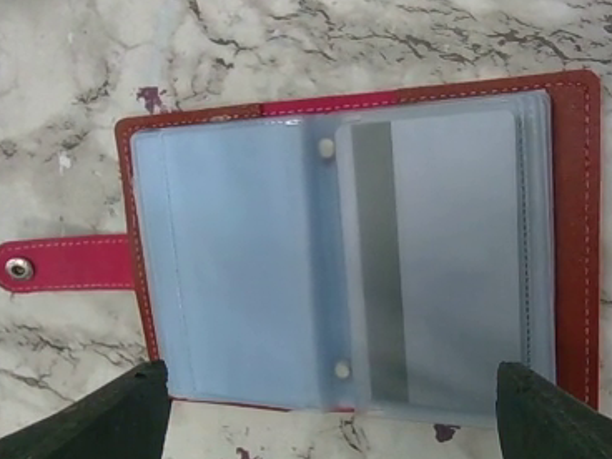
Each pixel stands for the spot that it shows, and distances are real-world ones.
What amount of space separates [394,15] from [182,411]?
0.530ft

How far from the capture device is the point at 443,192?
0.603 feet

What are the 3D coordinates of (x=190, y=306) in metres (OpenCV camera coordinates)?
(-0.040, 0.027, 0.227)

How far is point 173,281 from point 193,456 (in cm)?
7.4

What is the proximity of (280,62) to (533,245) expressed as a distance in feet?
0.325

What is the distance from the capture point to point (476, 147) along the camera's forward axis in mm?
178

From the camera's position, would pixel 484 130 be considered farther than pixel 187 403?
No

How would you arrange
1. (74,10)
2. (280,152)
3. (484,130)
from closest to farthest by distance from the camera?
(484,130)
(280,152)
(74,10)

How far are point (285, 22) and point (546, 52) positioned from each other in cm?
8.1

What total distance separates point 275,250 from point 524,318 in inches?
3.16

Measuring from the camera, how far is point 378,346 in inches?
7.89

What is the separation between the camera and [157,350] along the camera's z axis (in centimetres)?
24.6

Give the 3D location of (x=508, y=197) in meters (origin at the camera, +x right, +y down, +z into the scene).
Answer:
(0.055, -0.009, 0.175)

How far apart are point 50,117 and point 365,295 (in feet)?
0.462

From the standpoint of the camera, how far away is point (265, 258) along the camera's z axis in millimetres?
212

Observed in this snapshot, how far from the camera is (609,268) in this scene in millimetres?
182

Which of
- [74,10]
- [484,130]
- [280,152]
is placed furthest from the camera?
[74,10]

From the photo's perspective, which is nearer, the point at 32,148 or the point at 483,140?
the point at 483,140

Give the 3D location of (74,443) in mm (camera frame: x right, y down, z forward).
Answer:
(-35, 33, 99)

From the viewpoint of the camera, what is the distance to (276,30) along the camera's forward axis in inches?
8.44

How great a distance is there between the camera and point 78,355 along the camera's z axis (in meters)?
0.268

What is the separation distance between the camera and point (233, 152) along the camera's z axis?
0.213 metres

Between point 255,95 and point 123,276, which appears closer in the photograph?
point 255,95
